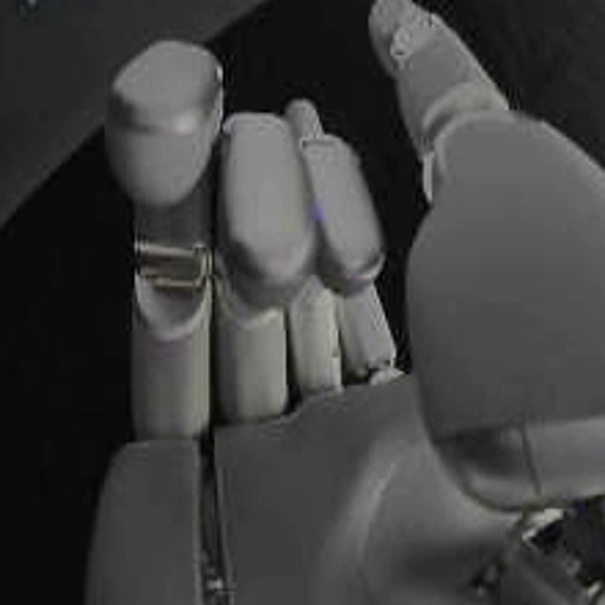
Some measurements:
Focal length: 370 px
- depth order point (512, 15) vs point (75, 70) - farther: Point (512, 15).
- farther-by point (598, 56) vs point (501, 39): 141 mm.
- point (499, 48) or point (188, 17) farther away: Point (499, 48).
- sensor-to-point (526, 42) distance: 839 mm.
